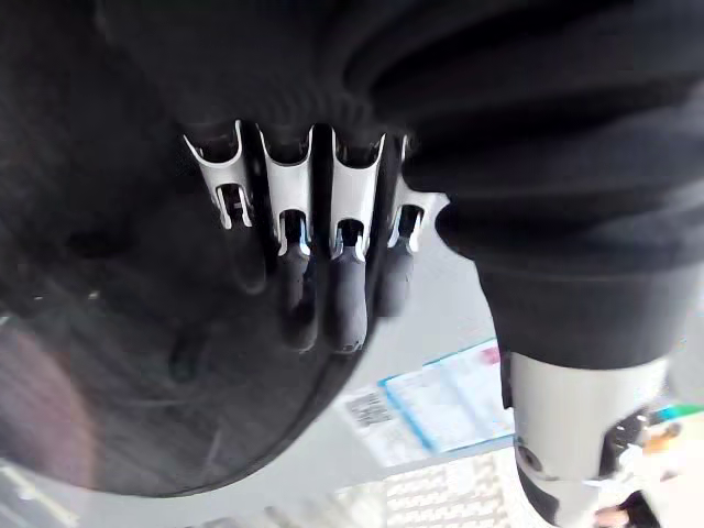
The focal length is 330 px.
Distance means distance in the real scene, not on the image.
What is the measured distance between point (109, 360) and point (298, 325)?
10.4 centimetres

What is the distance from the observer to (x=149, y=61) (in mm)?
60

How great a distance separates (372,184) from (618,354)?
2.73 inches

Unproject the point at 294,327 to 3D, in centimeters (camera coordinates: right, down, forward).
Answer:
(-2.2, 1.7, 11.0)

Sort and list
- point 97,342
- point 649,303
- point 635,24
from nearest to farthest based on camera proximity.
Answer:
point 635,24, point 649,303, point 97,342

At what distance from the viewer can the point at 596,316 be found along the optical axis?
0.210ft

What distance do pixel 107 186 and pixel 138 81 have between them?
0.040 m

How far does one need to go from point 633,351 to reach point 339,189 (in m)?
0.077

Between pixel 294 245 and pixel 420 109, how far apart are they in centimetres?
6.3

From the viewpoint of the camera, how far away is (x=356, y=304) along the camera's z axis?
0.104 m

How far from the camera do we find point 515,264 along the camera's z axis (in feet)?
0.203

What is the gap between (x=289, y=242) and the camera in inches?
4.26

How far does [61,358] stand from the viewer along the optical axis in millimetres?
151

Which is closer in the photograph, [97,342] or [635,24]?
[635,24]

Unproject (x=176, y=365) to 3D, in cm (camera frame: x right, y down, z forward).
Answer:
(-8.2, 4.1, 14.9)

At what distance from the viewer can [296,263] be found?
10.9 cm

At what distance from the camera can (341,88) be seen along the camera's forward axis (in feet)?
0.201

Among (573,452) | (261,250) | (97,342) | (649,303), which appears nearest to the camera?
(649,303)

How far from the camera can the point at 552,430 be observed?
86 millimetres

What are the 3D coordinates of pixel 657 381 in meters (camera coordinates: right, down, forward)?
(0.067, 0.024, 0.075)

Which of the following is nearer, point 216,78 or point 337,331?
point 216,78

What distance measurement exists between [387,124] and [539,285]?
43mm

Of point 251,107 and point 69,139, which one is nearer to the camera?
point 251,107
